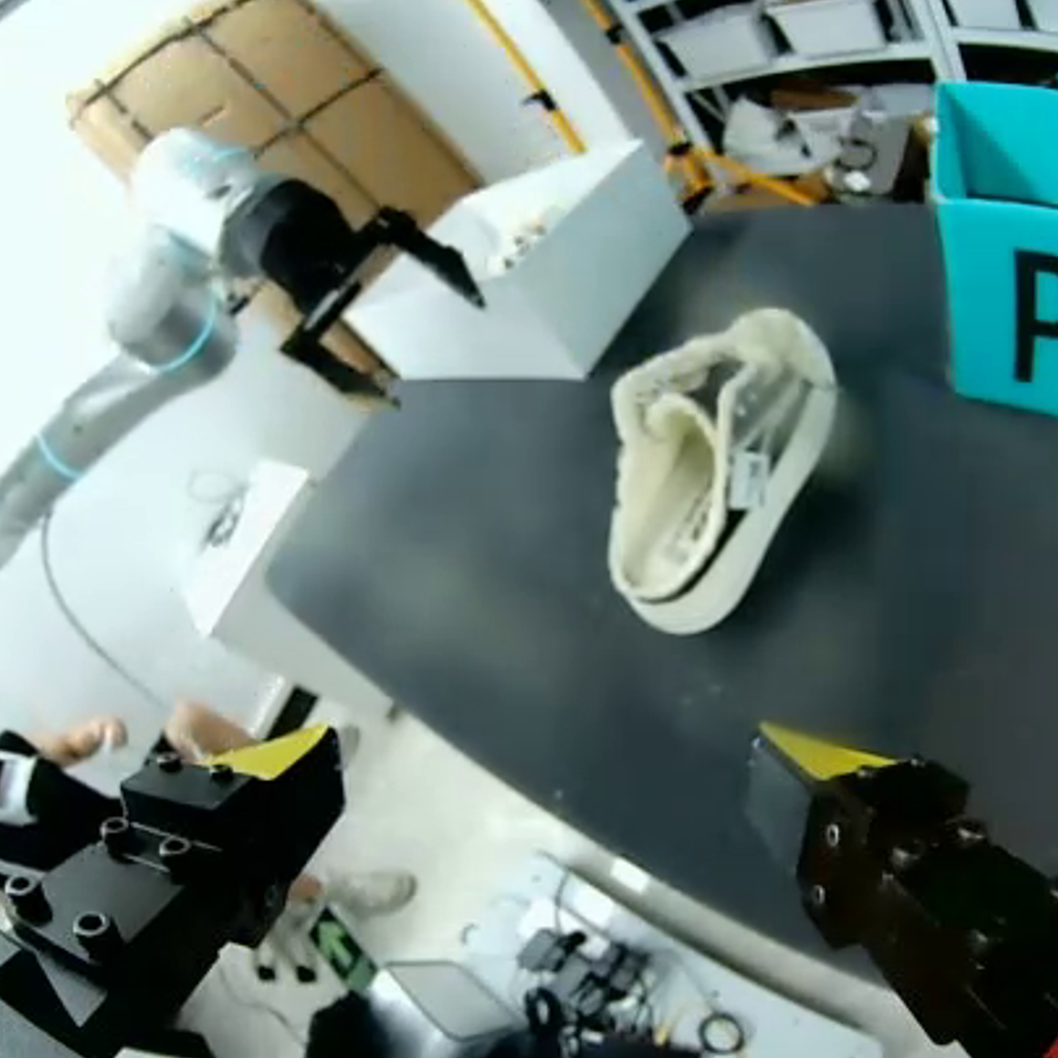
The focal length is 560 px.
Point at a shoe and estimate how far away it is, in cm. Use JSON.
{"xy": [731, 417], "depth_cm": 28.9}
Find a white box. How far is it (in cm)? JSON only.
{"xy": [556, 307], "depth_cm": 50.3}
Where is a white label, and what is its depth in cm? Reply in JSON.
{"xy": [747, 477], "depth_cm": 31.5}
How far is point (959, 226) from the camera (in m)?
0.206
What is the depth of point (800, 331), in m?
0.342
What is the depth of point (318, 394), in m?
1.512
